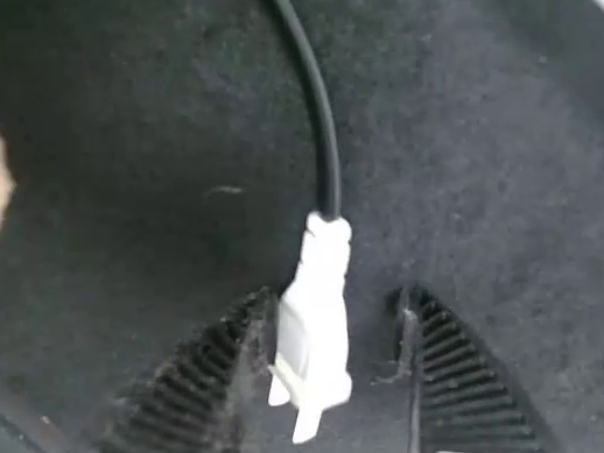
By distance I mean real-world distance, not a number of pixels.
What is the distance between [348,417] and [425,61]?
9.7 cm

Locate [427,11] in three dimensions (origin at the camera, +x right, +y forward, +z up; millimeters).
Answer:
(20, 85, 35)

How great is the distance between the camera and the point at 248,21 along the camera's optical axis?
0.089 meters

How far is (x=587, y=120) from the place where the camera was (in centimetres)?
9.1

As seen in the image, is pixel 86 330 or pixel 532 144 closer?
pixel 532 144

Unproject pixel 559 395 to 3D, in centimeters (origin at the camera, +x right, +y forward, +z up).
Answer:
(6.6, 13.0, -4.3)

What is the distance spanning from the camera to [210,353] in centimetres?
10.3

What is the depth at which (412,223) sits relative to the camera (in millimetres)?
107

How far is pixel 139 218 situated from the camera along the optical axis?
11.3cm

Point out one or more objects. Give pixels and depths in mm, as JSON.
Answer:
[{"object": "white plug", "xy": [314, 333], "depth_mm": 117}, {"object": "black table", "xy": [510, 141], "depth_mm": 95}]

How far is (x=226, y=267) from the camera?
0.118 meters

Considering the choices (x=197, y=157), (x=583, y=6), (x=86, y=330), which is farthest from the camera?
(x=86, y=330)

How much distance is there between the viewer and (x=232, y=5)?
0.088 metres

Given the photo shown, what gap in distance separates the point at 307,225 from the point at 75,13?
2.17 inches

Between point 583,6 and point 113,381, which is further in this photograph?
point 113,381

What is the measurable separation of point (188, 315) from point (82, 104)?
0.053 meters

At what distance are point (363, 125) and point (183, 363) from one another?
56mm

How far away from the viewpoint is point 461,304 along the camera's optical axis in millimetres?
117
